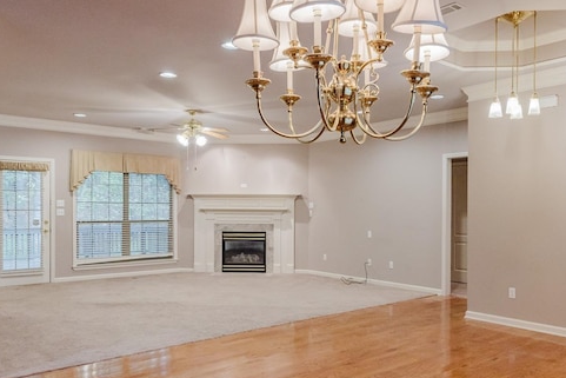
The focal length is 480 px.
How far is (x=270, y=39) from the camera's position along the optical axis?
2.40m

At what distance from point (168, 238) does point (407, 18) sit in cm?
783

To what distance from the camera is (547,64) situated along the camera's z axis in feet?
15.1

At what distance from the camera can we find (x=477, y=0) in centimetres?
319

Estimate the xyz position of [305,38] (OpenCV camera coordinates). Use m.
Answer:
(0.18, -1.18, 3.85)

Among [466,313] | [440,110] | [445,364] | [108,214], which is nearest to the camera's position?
[445,364]

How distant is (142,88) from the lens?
5738 millimetres

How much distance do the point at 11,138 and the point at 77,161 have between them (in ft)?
3.24

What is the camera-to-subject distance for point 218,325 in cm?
520

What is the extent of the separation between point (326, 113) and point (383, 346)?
2.64 m

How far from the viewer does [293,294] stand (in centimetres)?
699

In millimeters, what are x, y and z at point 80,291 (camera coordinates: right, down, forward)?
(-2969, 1510, 7251)

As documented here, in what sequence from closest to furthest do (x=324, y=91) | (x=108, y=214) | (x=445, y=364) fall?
(x=324, y=91) < (x=445, y=364) < (x=108, y=214)

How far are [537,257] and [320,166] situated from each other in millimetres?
4799

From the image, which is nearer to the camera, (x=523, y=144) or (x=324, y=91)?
(x=324, y=91)

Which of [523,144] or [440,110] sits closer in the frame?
[523,144]

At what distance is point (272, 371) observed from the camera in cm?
376

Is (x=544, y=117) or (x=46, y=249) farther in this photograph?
(x=46, y=249)

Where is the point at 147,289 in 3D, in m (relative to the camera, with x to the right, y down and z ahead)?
(-2.05, 1.52, 7.44)

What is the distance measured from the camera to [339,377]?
11.8 feet

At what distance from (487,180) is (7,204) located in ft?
22.8

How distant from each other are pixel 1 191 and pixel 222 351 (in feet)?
17.1

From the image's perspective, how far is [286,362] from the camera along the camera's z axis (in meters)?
3.98
